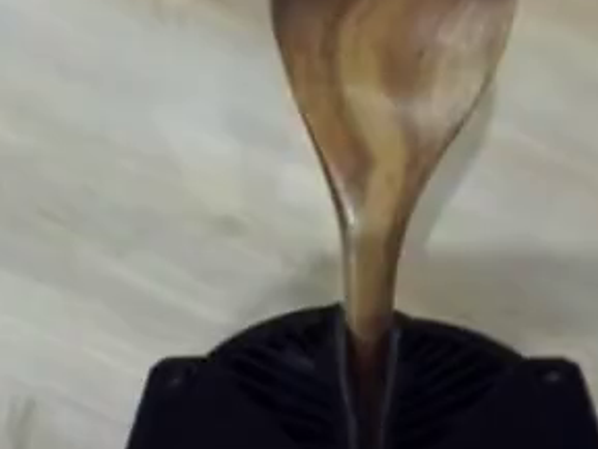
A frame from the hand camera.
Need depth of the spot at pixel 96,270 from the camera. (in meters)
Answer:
Close to 0.335 m.
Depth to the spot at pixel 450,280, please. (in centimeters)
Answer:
Approximately 32.4 cm.
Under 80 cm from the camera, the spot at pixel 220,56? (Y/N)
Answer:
Y.
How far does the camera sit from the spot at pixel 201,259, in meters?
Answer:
It's 0.333 m away.
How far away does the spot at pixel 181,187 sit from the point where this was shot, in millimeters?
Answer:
The camera is 337 mm from the spot at pixel 181,187.
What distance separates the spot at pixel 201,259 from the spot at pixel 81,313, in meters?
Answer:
Best guess: 0.056 m.
